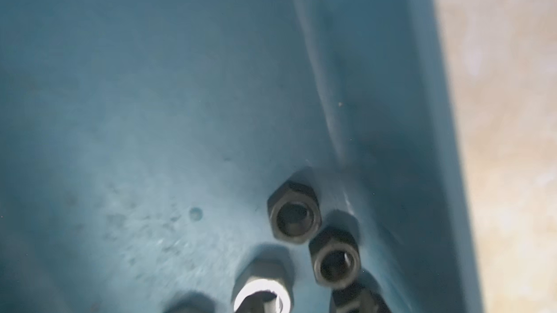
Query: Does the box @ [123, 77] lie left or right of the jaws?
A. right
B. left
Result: B
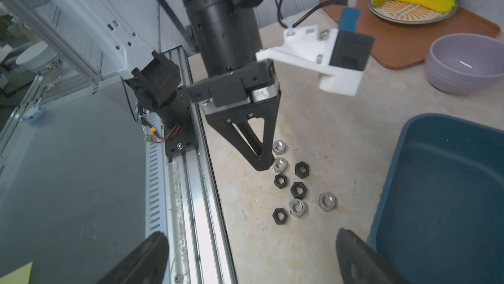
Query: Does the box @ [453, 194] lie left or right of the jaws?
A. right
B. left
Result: A
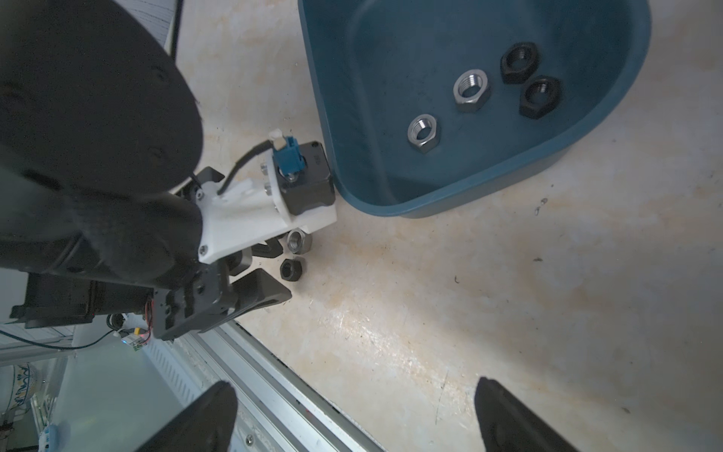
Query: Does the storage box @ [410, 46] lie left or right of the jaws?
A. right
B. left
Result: A
